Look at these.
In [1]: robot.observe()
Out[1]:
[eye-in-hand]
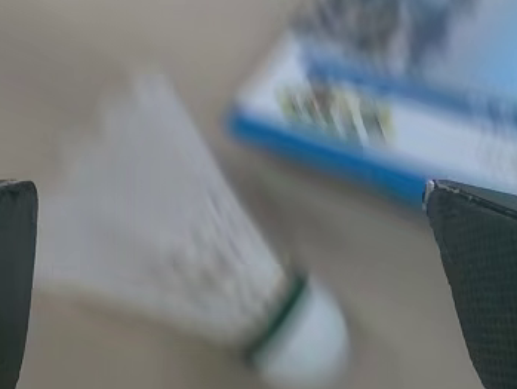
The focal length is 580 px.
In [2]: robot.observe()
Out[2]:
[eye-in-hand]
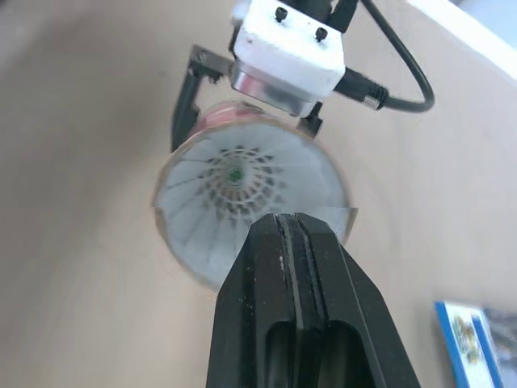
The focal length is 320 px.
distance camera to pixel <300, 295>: 6.1 cm
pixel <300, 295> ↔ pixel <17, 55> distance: 27.4 cm
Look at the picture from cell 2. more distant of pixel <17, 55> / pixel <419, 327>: Pixel <419, 327>
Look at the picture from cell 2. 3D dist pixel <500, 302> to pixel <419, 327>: 11.4 cm
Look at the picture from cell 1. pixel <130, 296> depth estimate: 15.8 cm
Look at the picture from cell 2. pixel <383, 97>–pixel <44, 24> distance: 25.8 cm
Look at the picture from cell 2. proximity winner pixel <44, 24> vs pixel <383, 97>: Pixel <383, 97>
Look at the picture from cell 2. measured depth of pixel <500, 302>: 31.3 cm
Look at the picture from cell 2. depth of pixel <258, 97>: 14.5 cm
